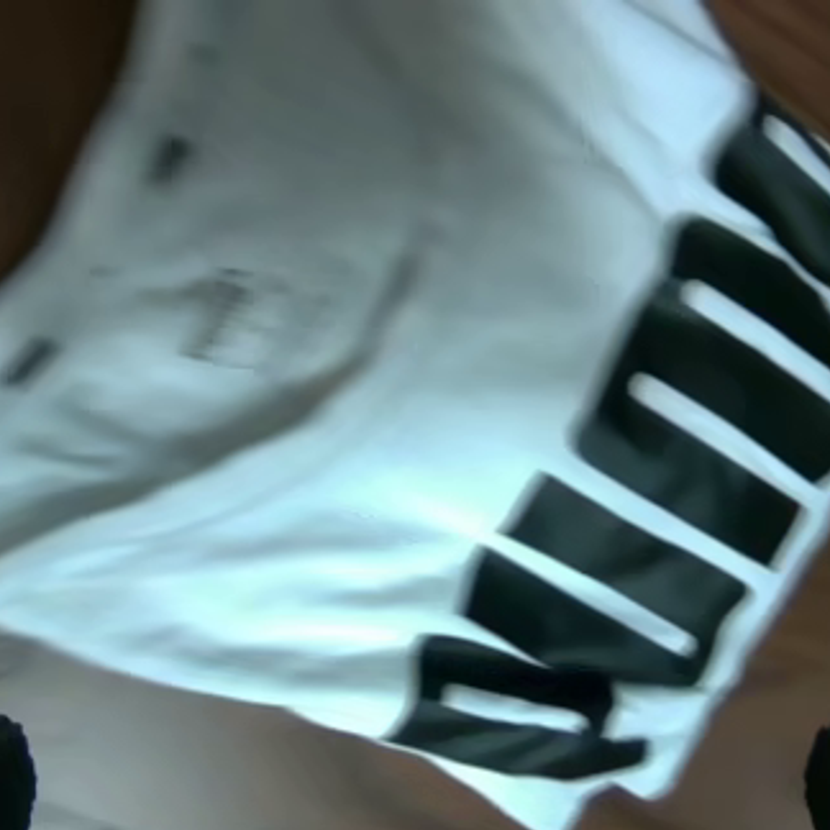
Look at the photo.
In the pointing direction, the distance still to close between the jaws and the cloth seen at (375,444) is 12.2 cm.
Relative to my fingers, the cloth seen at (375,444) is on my left.
